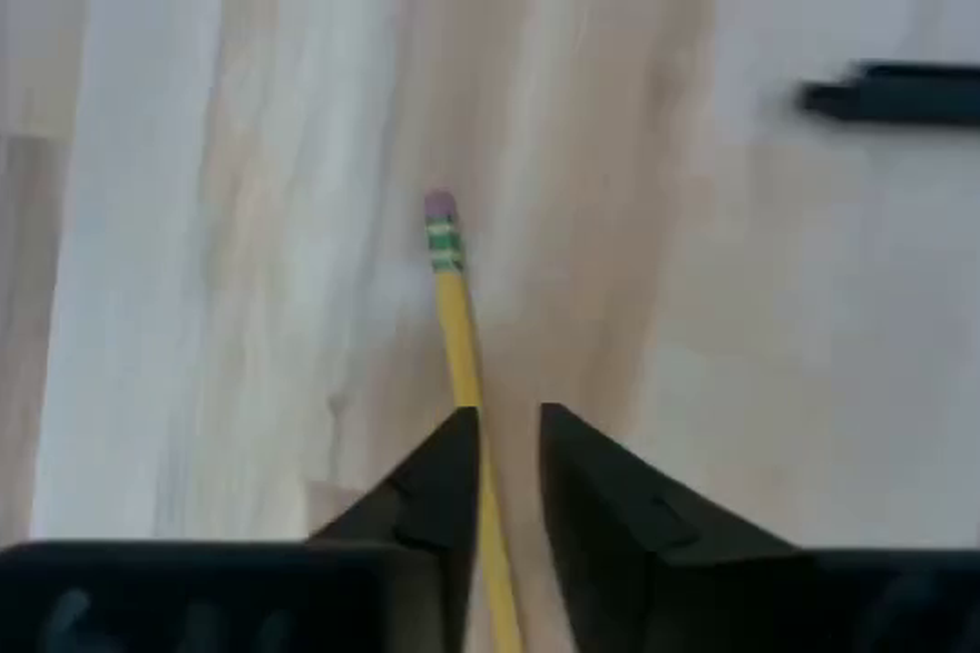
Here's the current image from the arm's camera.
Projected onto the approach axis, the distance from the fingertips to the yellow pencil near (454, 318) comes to 5 centimetres.
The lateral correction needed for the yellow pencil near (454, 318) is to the left.
